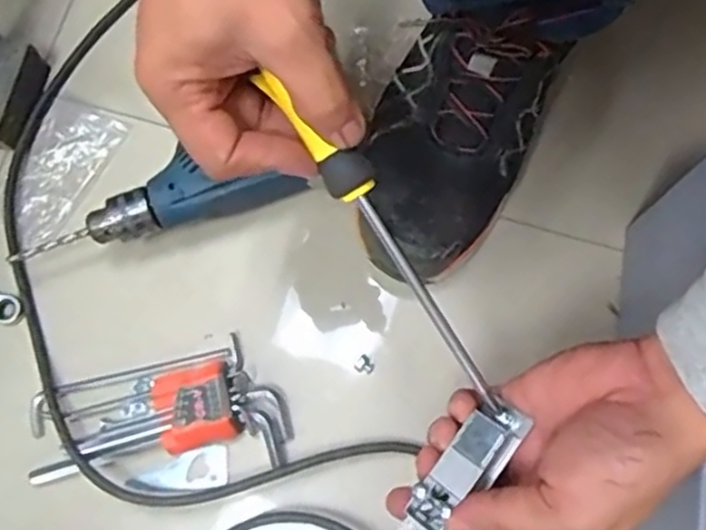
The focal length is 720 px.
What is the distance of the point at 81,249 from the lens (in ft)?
1.74

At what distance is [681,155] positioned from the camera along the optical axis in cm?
53.2

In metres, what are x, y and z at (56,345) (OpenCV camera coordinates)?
(-0.212, 0.058, 0.517)

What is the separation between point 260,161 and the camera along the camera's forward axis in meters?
0.30

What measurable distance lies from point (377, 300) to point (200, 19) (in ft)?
0.93

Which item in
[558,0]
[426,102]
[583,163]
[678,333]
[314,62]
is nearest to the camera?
[314,62]

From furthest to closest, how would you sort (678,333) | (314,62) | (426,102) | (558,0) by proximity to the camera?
(426,102), (558,0), (678,333), (314,62)

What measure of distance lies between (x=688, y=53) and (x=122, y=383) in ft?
1.59

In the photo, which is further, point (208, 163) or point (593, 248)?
point (593, 248)

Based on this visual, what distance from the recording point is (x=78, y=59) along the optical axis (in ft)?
1.87

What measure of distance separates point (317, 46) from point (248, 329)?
278 mm

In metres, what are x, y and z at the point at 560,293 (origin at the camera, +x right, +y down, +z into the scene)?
(0.150, 0.021, 0.517)

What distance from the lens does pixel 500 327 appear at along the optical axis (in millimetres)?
514

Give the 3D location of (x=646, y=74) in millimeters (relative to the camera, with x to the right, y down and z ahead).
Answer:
(222, -144, 541)

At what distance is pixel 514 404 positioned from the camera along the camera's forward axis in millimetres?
348

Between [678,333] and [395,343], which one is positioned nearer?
[678,333]

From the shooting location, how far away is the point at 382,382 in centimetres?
49.8

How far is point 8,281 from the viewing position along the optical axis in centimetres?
52.5

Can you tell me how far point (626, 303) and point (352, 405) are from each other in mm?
202

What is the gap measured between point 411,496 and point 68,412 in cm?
27.8

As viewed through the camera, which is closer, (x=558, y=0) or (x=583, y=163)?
(x=558, y=0)

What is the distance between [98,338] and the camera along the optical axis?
51.8cm

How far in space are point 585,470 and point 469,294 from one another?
242 millimetres
